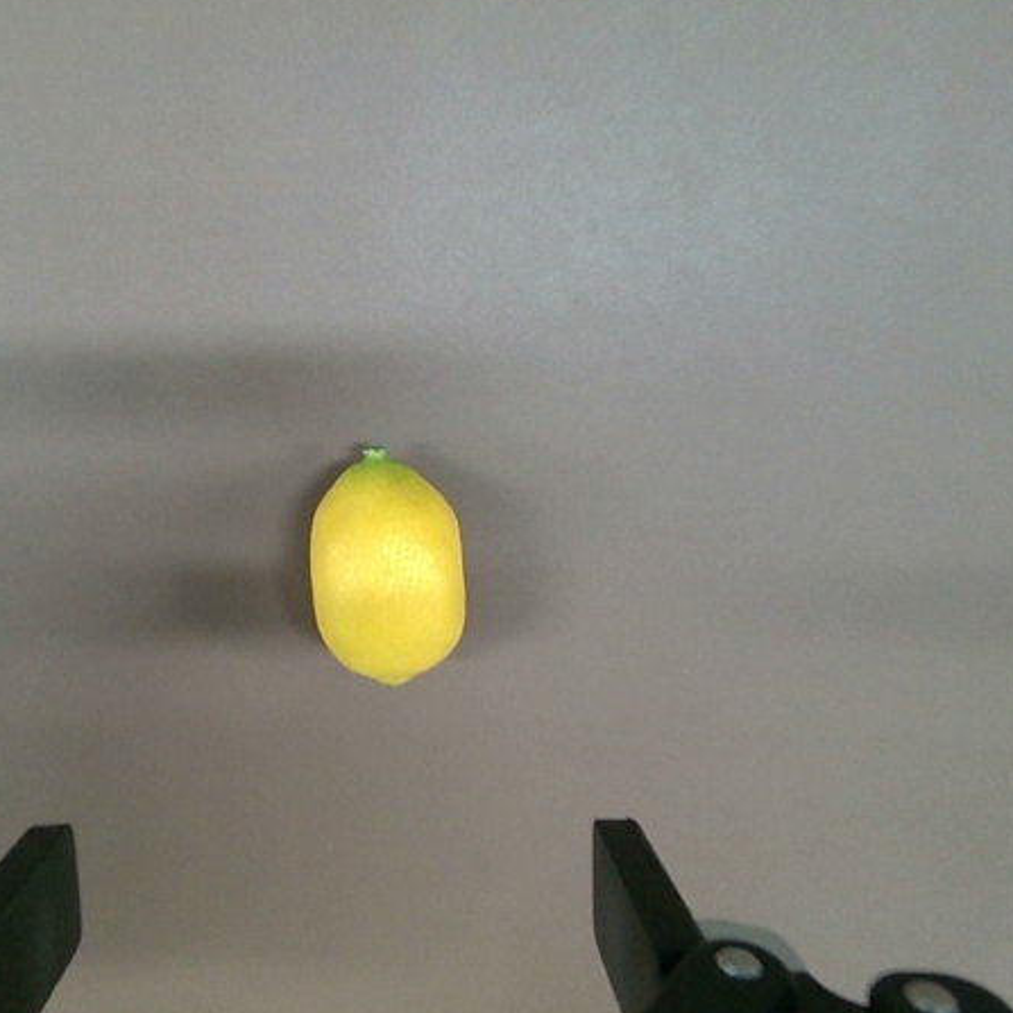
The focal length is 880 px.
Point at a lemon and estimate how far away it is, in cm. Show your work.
Location: (386, 567)
Endpoints: (387, 454), (387, 683)
Apparent size = 683 - 454 = 229 px
True size ≈ 8.9 cm
Depth = focal length × true size / apparent size = 880 × 8.9 / 229 = 34.2 cm
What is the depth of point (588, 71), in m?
0.33
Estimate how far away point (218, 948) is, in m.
0.43
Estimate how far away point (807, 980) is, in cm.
10.5
